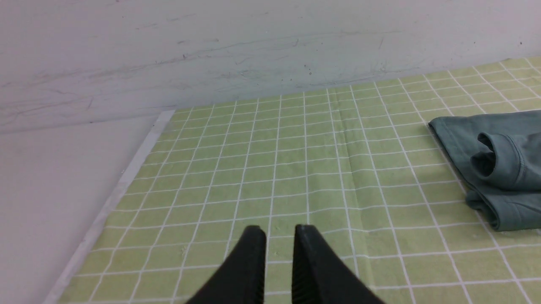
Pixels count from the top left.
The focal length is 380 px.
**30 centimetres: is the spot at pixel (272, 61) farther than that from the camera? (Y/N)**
Y.

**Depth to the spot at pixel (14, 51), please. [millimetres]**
733 millimetres.

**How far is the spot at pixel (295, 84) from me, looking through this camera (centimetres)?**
75.9 centimetres.

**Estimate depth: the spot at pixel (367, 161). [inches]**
20.7 inches.

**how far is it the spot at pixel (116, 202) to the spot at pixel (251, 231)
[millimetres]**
488 millimetres.

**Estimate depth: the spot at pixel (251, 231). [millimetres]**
111 millimetres.

